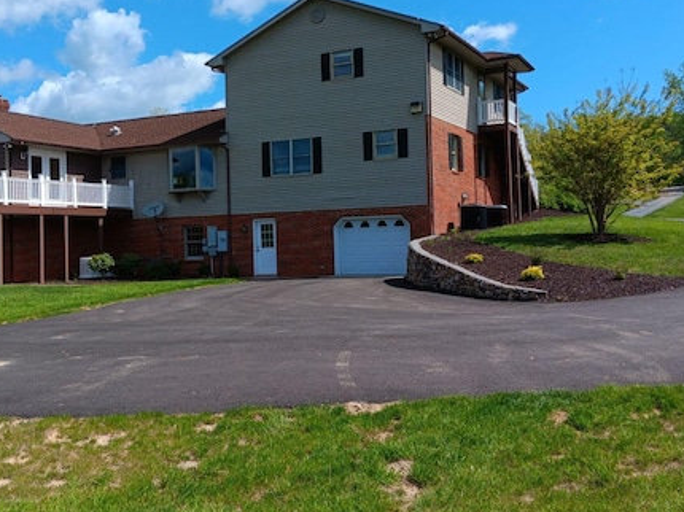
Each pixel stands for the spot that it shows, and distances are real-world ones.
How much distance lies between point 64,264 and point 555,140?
18.2 meters

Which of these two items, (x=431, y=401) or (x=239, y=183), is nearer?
(x=431, y=401)

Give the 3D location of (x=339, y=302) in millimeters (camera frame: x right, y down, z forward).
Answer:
(-60, 983, 16122)

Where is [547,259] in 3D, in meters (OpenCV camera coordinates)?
(4.95, 0.08, 18.60)

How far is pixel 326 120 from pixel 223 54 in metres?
4.63

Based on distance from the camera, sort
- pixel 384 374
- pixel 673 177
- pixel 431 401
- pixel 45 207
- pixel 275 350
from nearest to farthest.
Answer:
pixel 431 401 < pixel 384 374 < pixel 275 350 < pixel 673 177 < pixel 45 207

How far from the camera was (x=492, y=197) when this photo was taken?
30872 mm

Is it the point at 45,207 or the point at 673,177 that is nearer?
the point at 673,177

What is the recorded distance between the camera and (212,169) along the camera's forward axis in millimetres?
27394

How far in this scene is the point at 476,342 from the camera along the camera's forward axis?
10.1m

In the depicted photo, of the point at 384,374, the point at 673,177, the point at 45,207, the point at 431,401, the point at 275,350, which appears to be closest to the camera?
the point at 431,401

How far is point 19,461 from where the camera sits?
19.6 feet

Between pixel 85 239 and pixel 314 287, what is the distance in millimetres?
12984

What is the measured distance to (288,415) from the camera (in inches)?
265

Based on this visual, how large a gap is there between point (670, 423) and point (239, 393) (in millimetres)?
3857

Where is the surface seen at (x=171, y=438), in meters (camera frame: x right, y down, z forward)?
(-1.42, 1.50, 6.29)

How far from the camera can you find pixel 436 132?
975 inches

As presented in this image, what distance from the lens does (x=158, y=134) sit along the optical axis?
29.9 meters

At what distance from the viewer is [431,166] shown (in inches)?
954

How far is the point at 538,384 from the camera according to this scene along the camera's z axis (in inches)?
300

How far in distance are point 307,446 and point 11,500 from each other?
216cm

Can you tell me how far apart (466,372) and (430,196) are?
1623cm
